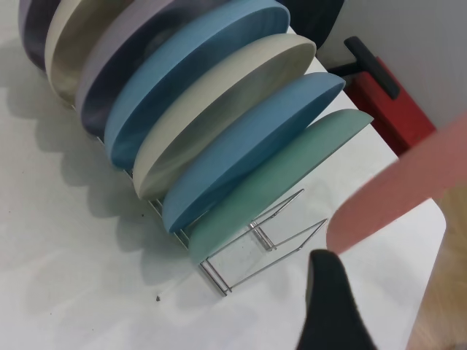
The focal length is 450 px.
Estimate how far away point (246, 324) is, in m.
0.418
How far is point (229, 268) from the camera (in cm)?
43.2
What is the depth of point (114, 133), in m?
0.317
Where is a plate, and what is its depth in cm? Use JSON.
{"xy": [242, 74], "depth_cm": 27.4}
